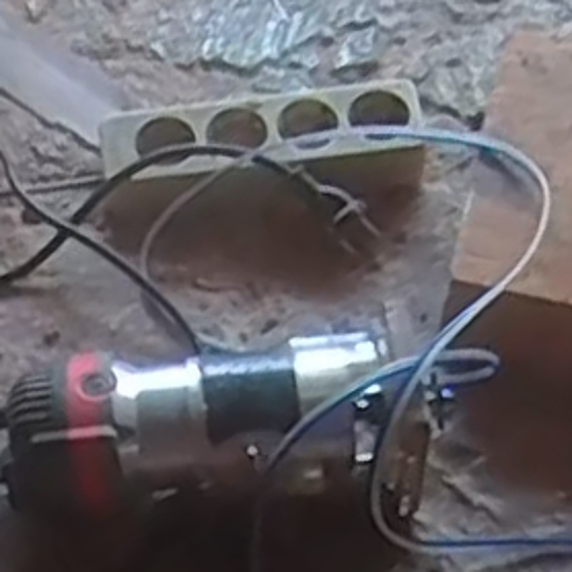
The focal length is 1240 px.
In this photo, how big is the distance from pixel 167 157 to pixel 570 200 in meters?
0.24

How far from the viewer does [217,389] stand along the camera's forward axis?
1.981 ft

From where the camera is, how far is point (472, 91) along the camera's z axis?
2.795ft

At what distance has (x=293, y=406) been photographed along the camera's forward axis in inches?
23.82

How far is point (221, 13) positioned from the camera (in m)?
0.90

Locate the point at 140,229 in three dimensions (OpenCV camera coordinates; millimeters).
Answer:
(-88, -34, 754)

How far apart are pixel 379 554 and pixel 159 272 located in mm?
224

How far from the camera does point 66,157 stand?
81.6 cm

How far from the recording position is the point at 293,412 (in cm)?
60.4

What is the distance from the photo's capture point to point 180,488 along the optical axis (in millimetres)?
630

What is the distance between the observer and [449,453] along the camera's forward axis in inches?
26.33

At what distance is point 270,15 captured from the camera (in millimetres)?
903

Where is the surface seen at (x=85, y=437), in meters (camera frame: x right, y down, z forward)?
(-0.097, 0.073, 0.592)

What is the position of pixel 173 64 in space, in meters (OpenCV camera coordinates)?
(-0.077, -0.150, 0.868)
